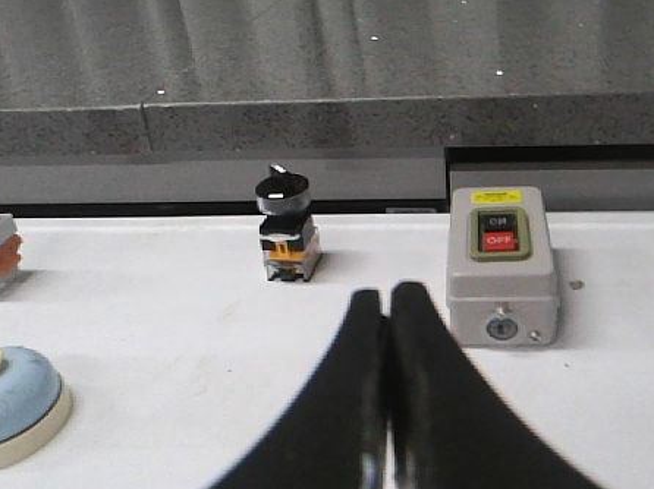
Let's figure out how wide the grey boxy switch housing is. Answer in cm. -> Roughly 5.5 cm
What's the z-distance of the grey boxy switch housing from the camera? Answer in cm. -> Roughly 37.8 cm
